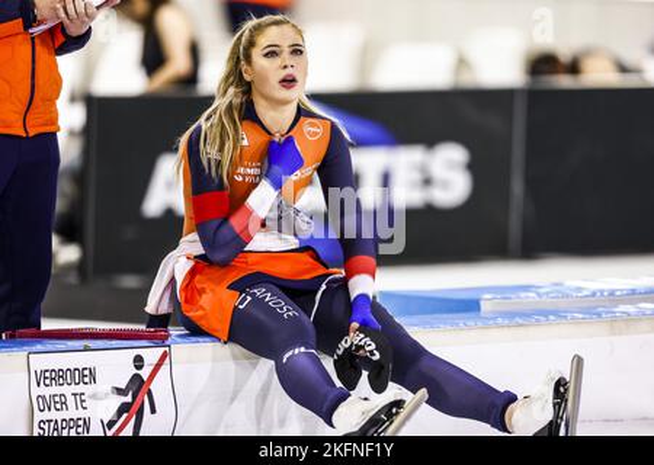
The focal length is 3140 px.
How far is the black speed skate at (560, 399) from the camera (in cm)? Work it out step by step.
Opposite edges: (581, 356), (551, 436)
Physical size ≈ 23.7 cm
Apparent size = √((581 - 551)² + (436 - 356)²) = 85 px
Distance = focal length · physical size / apparent size = 3140 · 23.7 / 85 = 875.5 cm
